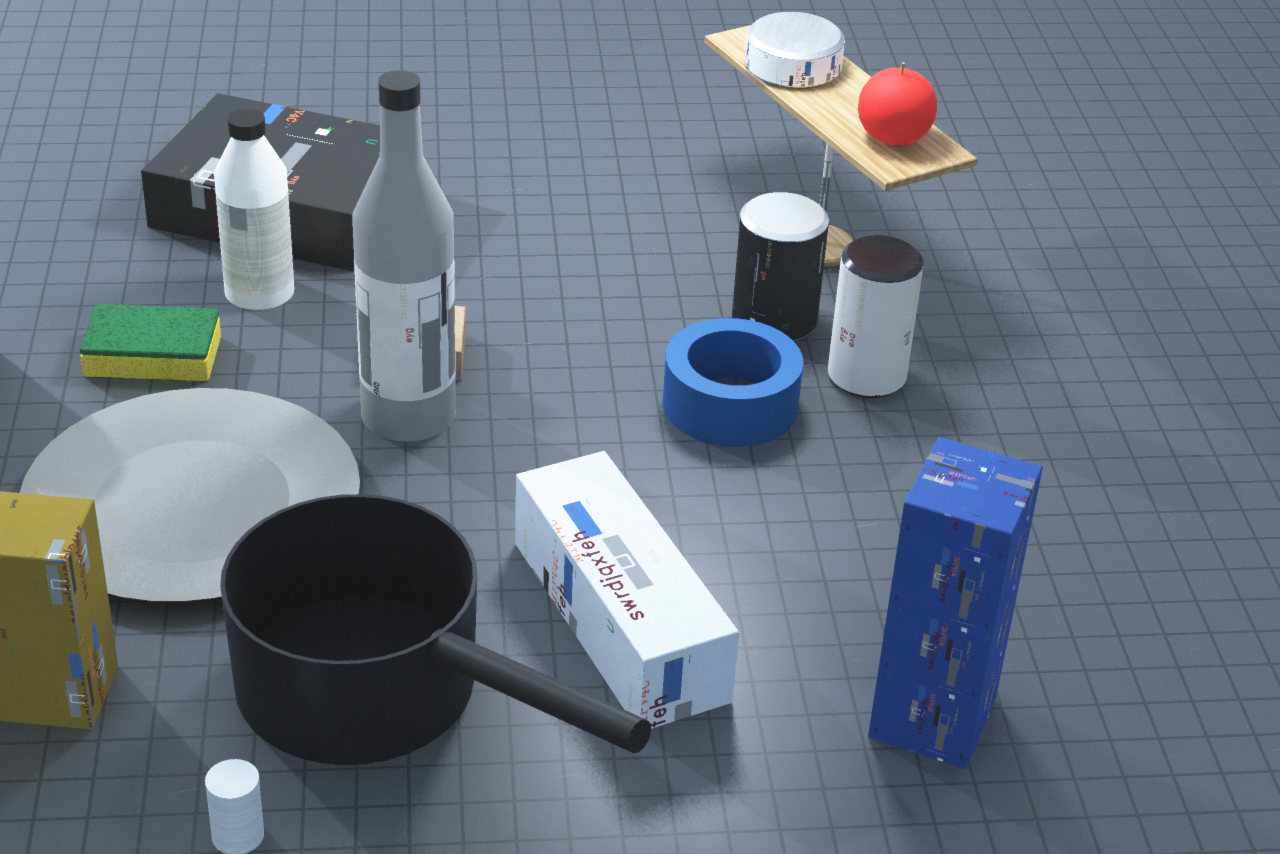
farther from lens, the cylinder at pixel <234, 806> or the sponge at pixel <150, 342> = sponge
the can at pixel <794, 50> distance from lens (m) = 1.84
est. distance the sponge at pixel <150, 342> to the cylinder at pixel <234, 806> (m) = 0.53
range to pixel <873, 294> (m) = 1.71
estimated depth of pixel <781, 179> (m) = 2.04
pixel <1276, 826> camera distance (m) = 1.42
camera range to pixel <194, 219> (m) = 1.91
depth reading for pixel <220, 486> (m) = 1.64
